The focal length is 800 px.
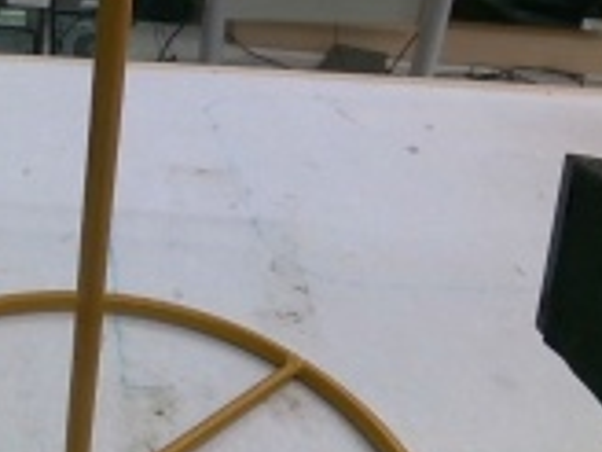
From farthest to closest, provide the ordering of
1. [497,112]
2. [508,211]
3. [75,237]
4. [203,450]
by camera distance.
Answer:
1. [497,112]
2. [508,211]
3. [75,237]
4. [203,450]

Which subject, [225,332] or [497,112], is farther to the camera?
[497,112]

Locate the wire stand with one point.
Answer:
[104, 170]

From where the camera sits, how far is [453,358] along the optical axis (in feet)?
0.887

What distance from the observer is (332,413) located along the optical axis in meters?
0.236

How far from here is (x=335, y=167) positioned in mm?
392

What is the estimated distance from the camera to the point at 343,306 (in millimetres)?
284

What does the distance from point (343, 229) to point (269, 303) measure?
6.8 cm

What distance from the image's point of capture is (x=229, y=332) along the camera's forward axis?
25.5 centimetres

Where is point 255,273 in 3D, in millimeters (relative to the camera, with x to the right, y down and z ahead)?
(-18, 17, 293)

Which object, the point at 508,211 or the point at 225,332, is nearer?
the point at 225,332

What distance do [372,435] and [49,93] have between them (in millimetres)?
280

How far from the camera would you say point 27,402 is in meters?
0.217

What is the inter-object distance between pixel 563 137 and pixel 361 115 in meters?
0.114

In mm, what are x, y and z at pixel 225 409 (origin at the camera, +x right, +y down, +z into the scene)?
(-21, 50, 223)

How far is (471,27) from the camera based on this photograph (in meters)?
2.801

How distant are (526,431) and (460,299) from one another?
6.7 cm

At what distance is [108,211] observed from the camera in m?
0.158
